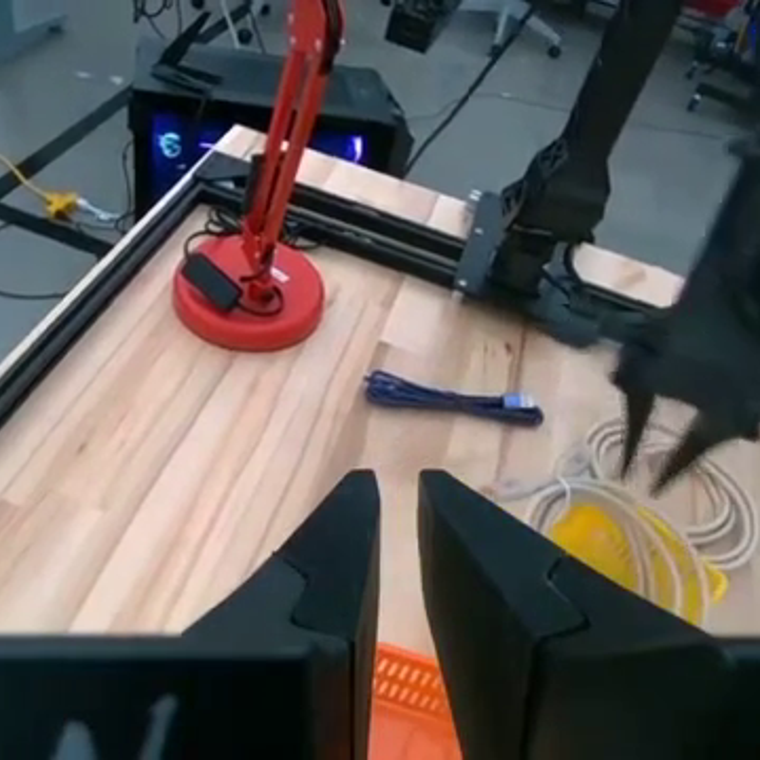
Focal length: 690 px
[request] Say whether the arm needs to shift left or right to align with the orange basket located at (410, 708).
[reply] right
[request] Checking: how far is the orange basket from my camera right now? Use centimetres. No need to be exact. Write numbers in words.
[reply] forty-five centimetres
